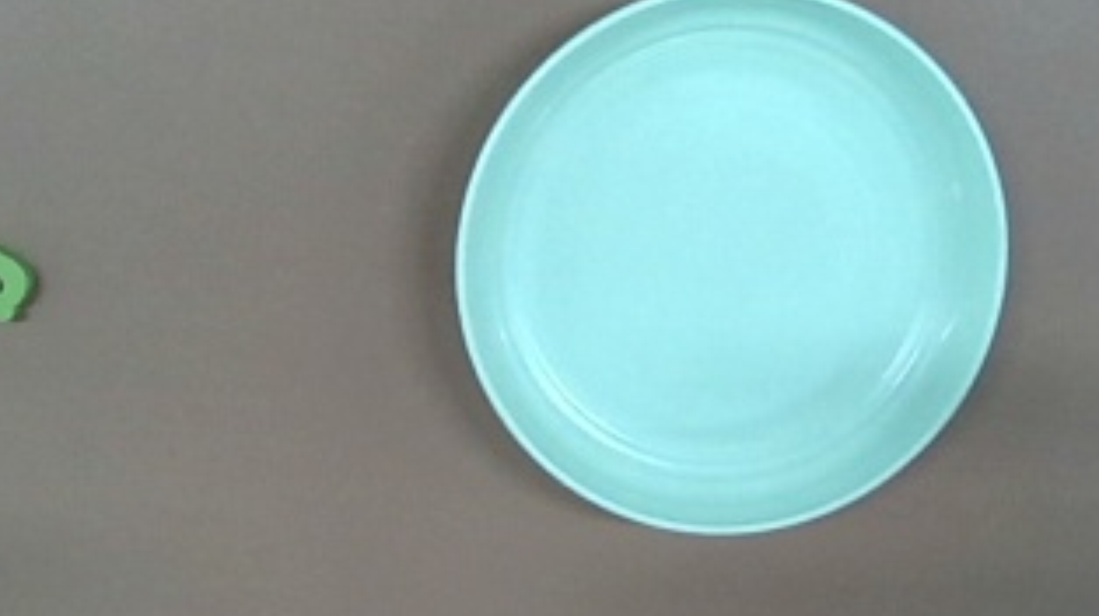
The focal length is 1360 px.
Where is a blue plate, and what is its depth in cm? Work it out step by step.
Pixel: (733, 236)
Endpoints: (460, 259), (1006, 259)
Size in the image = 1006 - 460 = 546 px
Physical size ≈ 19.7 cm
Distance = focal length · physical size / size in the image = 1360 · 19.7 / 546 = 49.1 cm
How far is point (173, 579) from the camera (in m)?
0.529
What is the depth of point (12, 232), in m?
0.488
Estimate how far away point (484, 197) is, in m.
0.474
